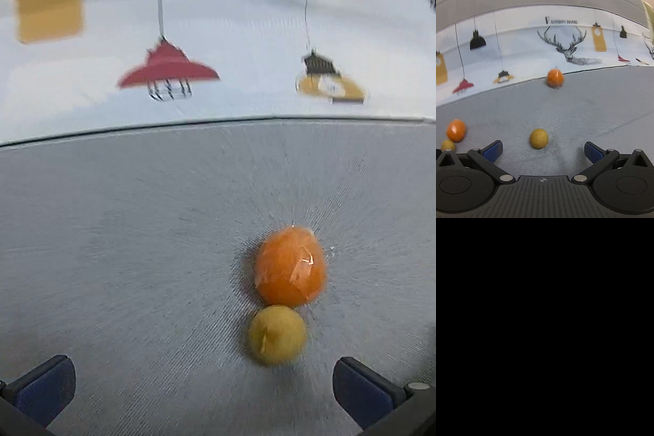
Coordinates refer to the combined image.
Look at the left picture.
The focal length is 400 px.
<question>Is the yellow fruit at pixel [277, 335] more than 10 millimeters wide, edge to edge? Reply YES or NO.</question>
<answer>YES</answer>
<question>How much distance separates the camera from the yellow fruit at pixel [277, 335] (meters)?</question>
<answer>0.167 meters</answer>
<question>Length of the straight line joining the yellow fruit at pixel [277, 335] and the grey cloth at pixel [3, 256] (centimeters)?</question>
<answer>15.2 centimeters</answer>
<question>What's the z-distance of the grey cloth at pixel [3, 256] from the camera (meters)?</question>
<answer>0.201 meters</answer>
